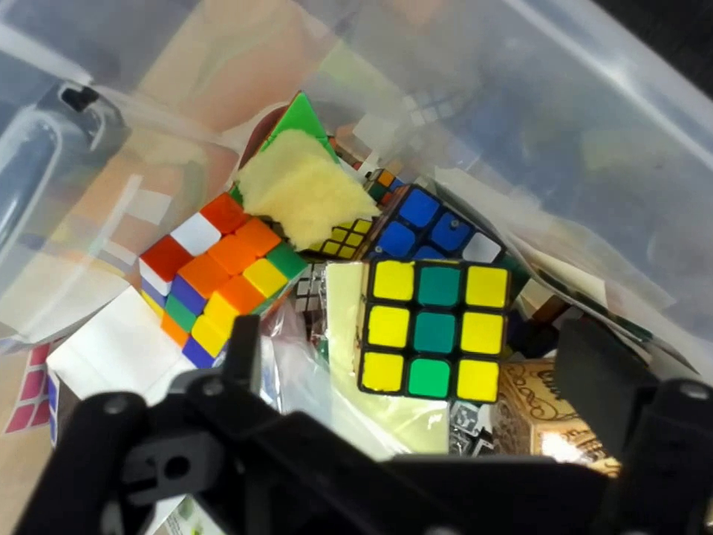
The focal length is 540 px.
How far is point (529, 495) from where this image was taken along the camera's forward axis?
9.0 centimetres

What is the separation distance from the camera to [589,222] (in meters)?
0.229

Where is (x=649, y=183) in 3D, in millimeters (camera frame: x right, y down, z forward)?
(74, -22, 146)

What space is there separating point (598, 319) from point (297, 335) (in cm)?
14.7

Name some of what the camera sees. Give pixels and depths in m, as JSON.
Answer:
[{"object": "orange-topped mixed-colour cube", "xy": [229, 255], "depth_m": 0.256}, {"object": "blue-faced cube", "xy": [422, 224], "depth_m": 0.272}]

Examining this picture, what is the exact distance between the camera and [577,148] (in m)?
0.162

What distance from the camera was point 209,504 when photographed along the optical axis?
0.110m

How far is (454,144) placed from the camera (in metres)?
0.262

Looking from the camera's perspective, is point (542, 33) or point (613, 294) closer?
point (542, 33)

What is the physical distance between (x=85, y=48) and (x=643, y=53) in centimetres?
13.1

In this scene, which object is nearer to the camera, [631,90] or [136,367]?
[631,90]

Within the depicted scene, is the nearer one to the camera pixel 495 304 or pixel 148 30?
pixel 148 30

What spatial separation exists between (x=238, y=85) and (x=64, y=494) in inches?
8.58

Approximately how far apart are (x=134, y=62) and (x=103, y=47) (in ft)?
0.072

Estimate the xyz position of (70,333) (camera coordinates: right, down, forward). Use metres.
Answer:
(-0.148, 0.034, 0.271)

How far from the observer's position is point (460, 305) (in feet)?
0.721

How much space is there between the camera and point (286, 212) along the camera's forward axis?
0.260m

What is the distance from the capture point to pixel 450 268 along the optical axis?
0.219 meters
